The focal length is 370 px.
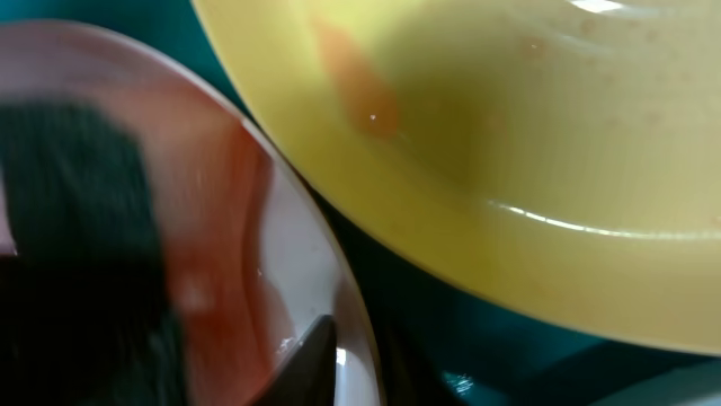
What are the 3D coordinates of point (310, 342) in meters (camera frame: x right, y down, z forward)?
(-0.010, 0.029, 0.076)

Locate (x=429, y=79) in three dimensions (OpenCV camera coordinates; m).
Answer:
(0.017, -0.028, 0.084)

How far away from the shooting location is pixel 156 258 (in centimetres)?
11.5

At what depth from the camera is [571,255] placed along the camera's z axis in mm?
79

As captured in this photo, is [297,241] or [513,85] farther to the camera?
[297,241]

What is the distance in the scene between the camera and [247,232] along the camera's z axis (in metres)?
0.105

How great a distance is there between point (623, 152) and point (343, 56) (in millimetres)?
66

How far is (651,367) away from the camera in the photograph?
0.084 m

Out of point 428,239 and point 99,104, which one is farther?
point 99,104

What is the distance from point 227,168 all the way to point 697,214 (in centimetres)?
11.1

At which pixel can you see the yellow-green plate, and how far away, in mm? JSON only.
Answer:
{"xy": [508, 134], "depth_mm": 81}

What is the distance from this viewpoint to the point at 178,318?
11.5 centimetres

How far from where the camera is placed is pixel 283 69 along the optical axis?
91 millimetres

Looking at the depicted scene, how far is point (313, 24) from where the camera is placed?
9.0 centimetres

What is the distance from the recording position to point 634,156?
0.075 metres

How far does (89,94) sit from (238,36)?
58 mm

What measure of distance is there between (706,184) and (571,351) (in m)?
0.047

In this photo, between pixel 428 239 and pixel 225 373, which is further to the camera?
pixel 225 373
